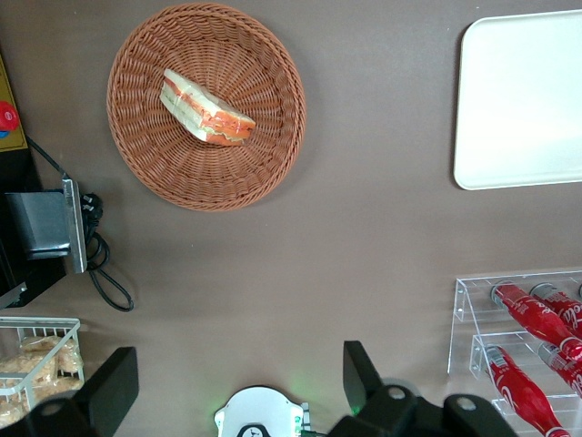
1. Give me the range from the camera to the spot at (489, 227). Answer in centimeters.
about 63.8 centimetres
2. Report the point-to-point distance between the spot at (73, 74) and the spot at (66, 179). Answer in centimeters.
about 17.2 centimetres
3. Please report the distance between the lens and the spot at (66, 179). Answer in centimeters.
about 52.6 centimetres
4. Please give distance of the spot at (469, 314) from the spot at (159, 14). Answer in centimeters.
about 74.0 centimetres
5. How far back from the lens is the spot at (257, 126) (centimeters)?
about 57.1 centimetres
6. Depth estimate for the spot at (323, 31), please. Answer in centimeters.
about 54.0 centimetres
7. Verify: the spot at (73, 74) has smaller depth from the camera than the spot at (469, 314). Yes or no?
yes
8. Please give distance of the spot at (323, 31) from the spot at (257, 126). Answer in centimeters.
about 17.5 centimetres
